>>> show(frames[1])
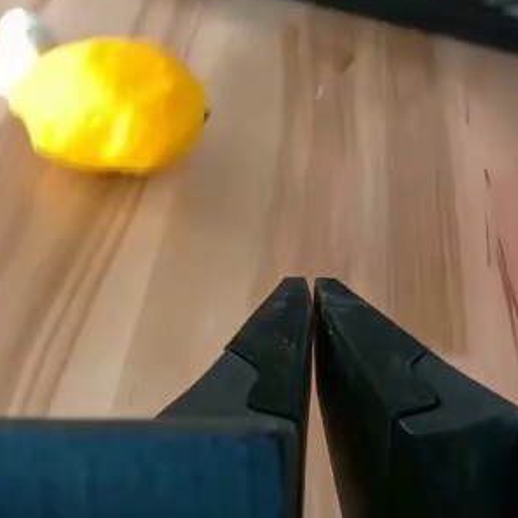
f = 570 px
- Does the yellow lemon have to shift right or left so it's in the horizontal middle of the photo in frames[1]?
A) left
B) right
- B
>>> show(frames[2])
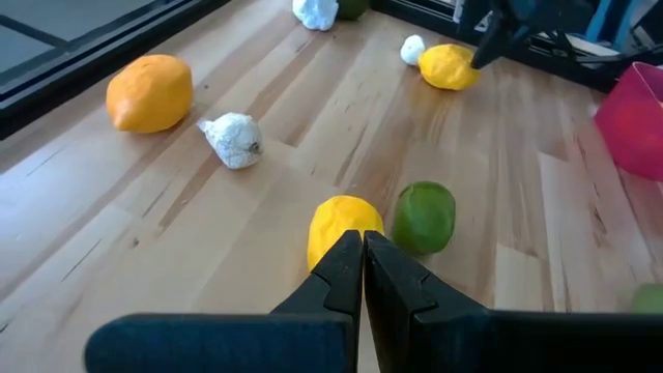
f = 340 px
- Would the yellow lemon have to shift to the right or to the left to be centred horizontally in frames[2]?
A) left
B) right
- A
